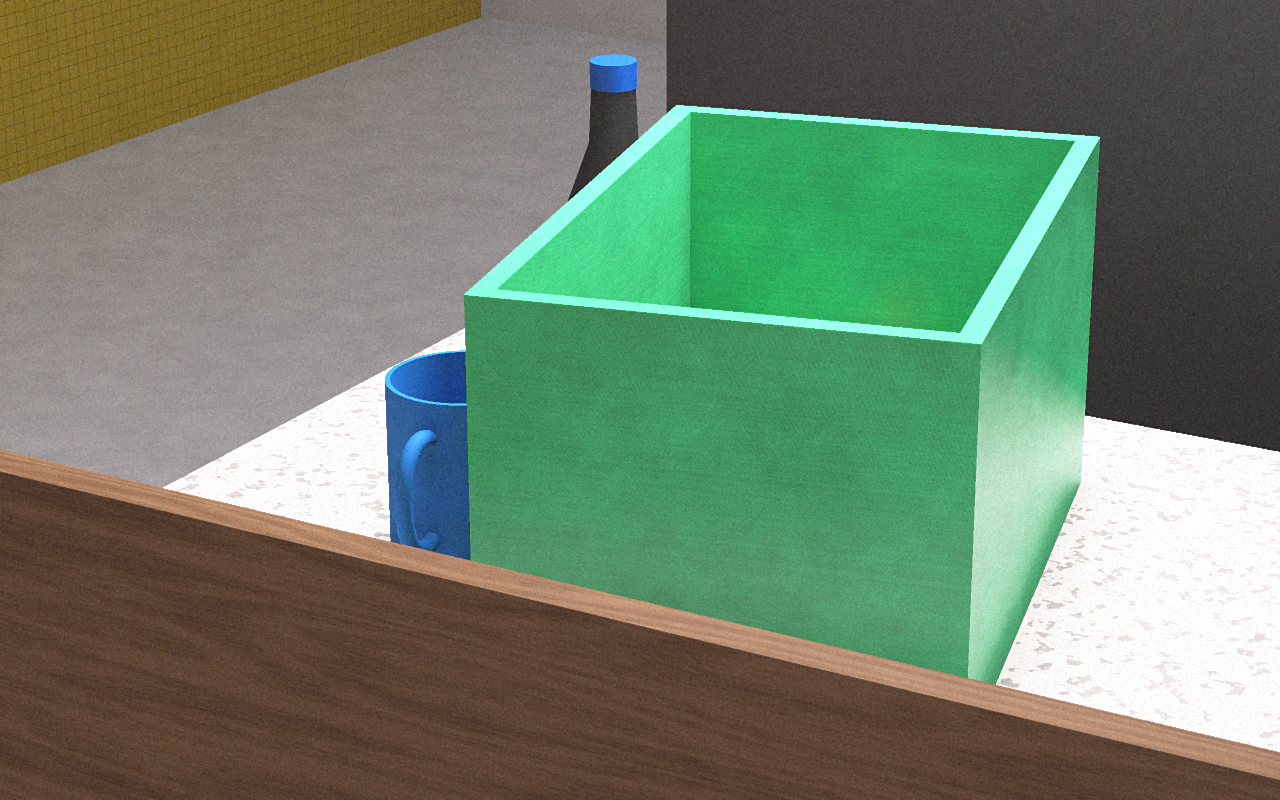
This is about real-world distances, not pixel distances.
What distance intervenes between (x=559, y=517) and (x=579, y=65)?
13.501 feet

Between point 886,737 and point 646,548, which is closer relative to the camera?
point 886,737

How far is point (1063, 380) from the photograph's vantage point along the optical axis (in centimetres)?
166.7

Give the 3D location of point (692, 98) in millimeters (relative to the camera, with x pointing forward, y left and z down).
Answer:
(2280, -41, -236)

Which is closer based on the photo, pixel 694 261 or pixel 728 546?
pixel 728 546

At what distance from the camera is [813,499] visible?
142.8 cm

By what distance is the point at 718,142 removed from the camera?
1772 millimetres

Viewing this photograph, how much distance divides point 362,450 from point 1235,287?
0.667m

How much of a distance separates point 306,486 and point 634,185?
0.294 meters

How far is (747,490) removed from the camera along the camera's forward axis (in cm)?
143.7

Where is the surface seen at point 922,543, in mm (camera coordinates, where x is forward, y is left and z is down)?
(1419, -138, 70)

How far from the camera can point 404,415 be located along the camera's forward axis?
1.627 m

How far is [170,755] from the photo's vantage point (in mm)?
1266

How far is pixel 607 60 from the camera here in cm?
184.6

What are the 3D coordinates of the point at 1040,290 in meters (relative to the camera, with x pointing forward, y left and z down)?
(1.543, -0.213, -0.058)

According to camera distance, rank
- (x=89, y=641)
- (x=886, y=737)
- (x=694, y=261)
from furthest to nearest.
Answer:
(x=694, y=261), (x=89, y=641), (x=886, y=737)

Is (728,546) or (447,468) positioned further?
(447,468)

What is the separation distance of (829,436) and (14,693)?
1.328ft

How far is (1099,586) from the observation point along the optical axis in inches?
64.85

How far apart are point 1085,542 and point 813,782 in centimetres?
64.2

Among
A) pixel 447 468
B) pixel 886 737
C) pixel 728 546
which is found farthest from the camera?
pixel 447 468

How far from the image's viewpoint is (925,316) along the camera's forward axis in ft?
5.813

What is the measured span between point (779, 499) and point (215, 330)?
2.760 m
